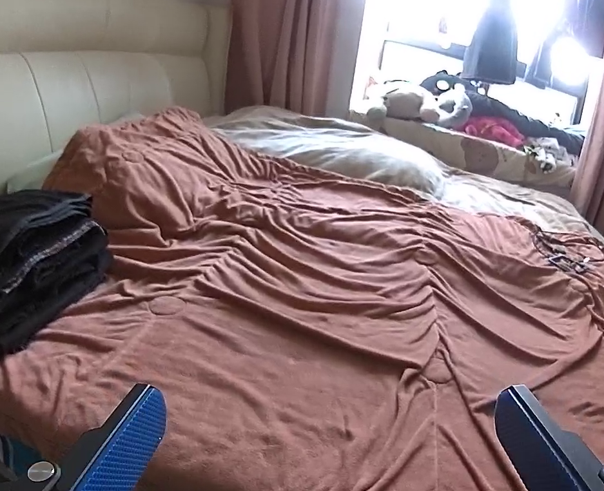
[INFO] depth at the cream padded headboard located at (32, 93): 75 centimetres
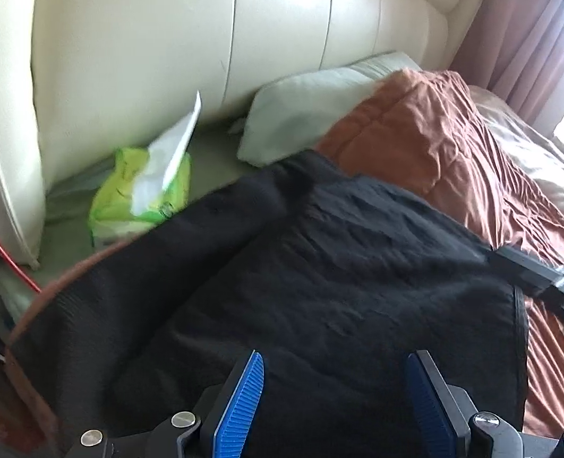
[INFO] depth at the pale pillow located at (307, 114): 42 centimetres
